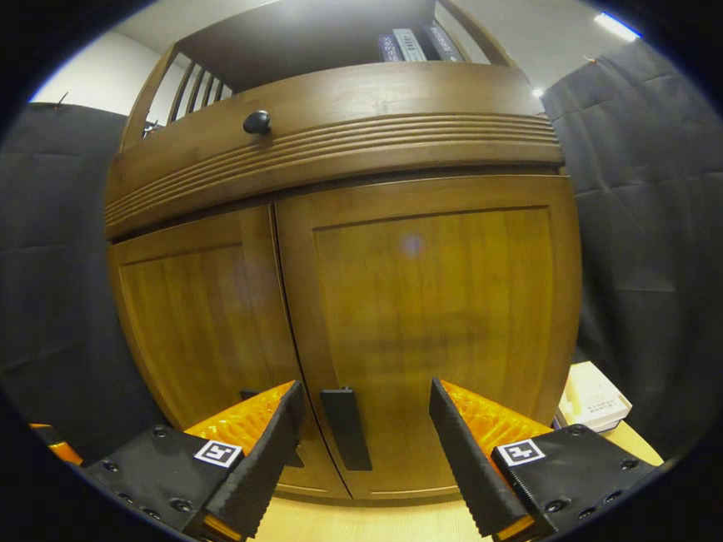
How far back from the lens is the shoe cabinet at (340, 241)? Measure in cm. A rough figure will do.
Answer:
22
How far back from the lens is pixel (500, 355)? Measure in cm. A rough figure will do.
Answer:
22
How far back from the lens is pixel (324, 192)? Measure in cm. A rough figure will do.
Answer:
22
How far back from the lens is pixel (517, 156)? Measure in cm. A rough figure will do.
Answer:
19
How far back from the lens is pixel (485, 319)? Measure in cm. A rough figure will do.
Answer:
22
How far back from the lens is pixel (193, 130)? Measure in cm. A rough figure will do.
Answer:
22
